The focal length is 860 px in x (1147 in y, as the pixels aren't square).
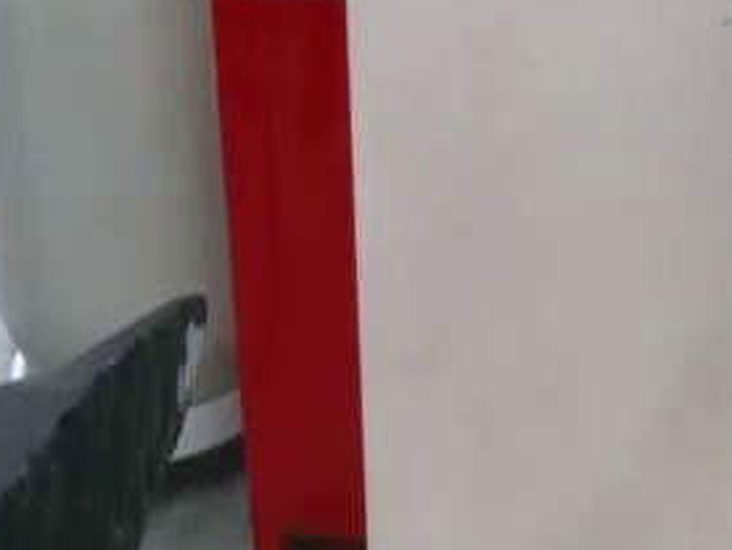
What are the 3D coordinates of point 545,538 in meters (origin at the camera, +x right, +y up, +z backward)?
(0.155, -0.171, -0.721)

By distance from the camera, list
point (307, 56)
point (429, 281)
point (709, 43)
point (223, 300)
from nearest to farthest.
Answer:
1. point (709, 43)
2. point (429, 281)
3. point (307, 56)
4. point (223, 300)

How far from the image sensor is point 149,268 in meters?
0.959

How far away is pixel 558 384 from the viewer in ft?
2.236

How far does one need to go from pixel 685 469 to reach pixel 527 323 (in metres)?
0.160

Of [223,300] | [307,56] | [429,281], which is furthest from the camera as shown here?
[223,300]

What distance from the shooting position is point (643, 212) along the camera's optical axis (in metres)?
0.628

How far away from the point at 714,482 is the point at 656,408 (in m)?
0.070

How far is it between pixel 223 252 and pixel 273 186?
0.536 ft

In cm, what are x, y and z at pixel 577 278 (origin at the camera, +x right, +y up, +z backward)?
(16.5, -0.2, -65.5)

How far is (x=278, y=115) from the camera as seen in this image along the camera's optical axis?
0.831 metres

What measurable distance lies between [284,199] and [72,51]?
24.3cm

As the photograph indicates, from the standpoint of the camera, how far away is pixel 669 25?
589mm

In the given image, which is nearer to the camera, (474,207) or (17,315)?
(474,207)

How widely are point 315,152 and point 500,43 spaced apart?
9.99 inches

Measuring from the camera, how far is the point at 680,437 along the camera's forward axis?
66.6 centimetres

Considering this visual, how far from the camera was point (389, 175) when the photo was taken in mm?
674

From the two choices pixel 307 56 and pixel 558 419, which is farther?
pixel 307 56

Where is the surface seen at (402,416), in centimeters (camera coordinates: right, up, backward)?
(3.2, -9.0, -72.5)

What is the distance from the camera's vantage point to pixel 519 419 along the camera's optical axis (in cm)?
69.8

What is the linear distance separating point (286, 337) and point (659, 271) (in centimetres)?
39.6

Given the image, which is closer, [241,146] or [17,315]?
[241,146]

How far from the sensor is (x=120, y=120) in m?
0.912
